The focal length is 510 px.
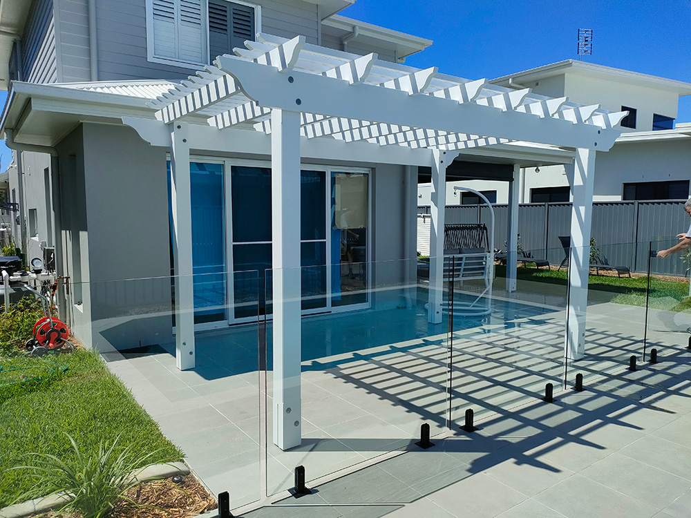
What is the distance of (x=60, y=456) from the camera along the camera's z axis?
2.49 meters

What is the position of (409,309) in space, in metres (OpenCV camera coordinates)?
(0.54, 0.42, 4.26)

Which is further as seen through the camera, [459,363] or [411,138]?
[411,138]

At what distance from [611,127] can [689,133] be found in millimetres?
9311

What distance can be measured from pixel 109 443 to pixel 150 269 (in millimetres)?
3957

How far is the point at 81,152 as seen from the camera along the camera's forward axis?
5918 millimetres

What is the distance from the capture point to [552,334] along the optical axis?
16.7 feet

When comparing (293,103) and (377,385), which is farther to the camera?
(377,385)

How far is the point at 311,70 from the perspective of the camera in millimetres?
3824

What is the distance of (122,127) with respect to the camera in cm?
607

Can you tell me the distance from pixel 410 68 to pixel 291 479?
3326 mm

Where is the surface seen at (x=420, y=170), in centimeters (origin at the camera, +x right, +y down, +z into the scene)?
(141, -166, 955)

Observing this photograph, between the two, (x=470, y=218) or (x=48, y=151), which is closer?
(x=48, y=151)

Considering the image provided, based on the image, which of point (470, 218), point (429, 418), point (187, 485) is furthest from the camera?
point (470, 218)

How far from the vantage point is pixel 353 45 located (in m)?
10.0

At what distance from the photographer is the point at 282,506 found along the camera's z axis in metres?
3.03

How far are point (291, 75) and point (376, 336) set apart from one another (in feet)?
6.92

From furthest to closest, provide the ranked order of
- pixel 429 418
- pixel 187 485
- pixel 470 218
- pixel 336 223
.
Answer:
pixel 470 218
pixel 336 223
pixel 429 418
pixel 187 485

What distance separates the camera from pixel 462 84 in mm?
4355

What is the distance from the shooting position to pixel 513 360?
4754 millimetres

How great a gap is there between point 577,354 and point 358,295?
8.87ft

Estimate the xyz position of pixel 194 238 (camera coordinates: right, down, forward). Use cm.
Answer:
(-203, -27, 684)

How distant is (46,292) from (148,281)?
2.29ft
